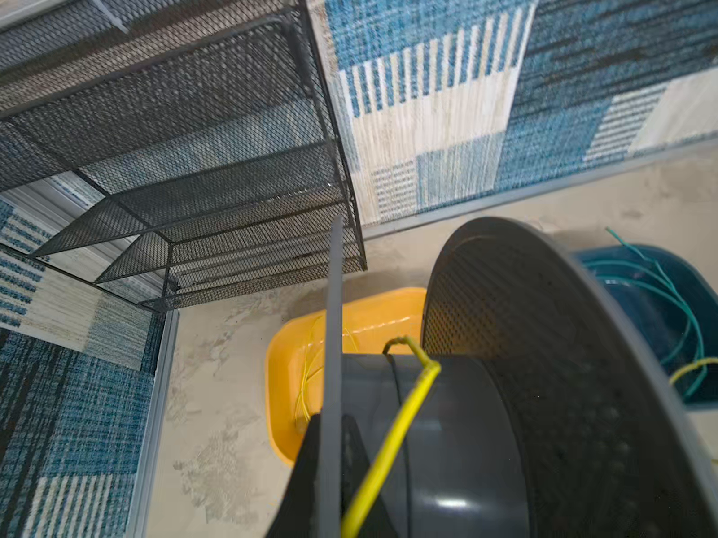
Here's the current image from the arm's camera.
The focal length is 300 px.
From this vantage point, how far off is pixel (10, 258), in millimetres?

340 mm

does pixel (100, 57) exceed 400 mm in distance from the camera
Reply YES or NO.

NO

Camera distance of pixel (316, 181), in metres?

0.440 m

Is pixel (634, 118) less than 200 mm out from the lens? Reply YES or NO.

NO

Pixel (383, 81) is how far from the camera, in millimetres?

361 mm

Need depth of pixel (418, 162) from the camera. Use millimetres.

469 mm

